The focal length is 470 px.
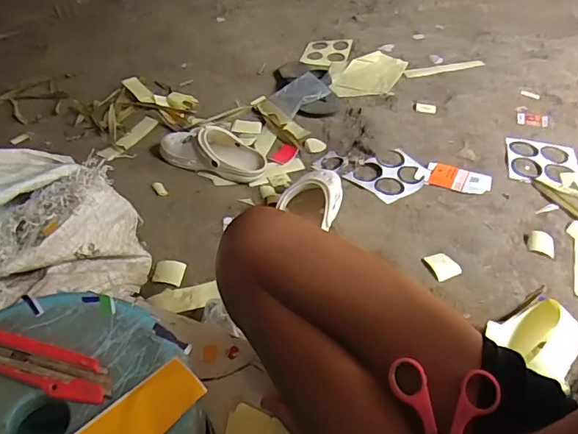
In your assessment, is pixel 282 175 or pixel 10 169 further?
pixel 282 175

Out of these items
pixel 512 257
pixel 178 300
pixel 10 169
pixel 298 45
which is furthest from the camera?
pixel 298 45

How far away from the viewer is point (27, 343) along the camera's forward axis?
36.0 cm

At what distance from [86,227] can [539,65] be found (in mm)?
1165

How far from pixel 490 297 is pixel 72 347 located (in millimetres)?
614

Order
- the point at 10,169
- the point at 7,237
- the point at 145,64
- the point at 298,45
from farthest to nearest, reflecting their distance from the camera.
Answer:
the point at 298,45 > the point at 145,64 > the point at 10,169 > the point at 7,237

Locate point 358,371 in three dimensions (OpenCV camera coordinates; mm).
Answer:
(60, 136, 422)

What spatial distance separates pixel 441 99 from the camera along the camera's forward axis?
45.25 inches

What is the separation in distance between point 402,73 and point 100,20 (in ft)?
3.611

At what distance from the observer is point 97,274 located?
0.595 m

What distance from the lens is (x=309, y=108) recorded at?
45.99 inches

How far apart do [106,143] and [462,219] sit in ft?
2.565

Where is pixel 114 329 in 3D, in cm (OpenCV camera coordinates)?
(-14.5, 9.3, 38.5)

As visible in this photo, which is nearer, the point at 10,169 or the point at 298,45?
the point at 10,169

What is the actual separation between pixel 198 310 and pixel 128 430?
0.399 meters

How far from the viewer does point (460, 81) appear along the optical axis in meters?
1.206

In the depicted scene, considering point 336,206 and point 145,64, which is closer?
point 336,206

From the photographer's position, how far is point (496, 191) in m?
0.918

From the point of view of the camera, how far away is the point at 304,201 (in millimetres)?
867

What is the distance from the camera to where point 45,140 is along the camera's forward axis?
1060mm

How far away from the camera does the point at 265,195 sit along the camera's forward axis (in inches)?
38.49

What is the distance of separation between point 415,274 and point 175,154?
549mm

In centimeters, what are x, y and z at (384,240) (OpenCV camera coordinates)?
(16.2, 3.9, 82.1)
